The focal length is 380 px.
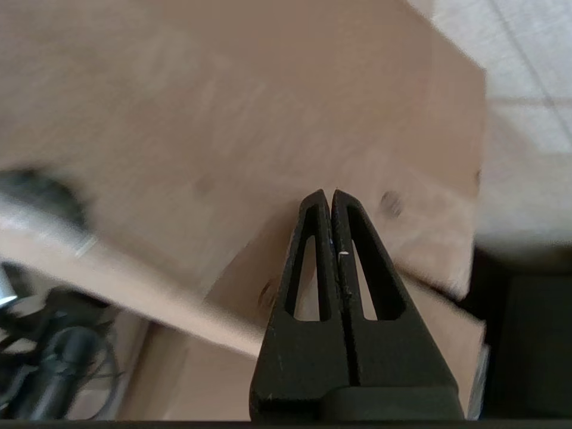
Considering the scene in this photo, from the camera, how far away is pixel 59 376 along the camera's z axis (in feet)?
1.182

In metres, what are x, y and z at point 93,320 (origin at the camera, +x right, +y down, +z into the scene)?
(-0.186, 0.102, 0.374)

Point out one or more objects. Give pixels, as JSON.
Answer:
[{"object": "cardboard", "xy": [213, 119]}]

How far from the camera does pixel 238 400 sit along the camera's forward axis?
2.570 feet

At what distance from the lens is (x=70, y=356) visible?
362 mm

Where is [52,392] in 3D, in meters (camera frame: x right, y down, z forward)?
(-0.216, 0.165, 0.359)

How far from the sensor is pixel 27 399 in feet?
1.167

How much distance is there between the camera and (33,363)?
1.186ft

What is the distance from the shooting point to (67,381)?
0.363m

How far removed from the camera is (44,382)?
358 mm

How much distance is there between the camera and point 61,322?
367mm
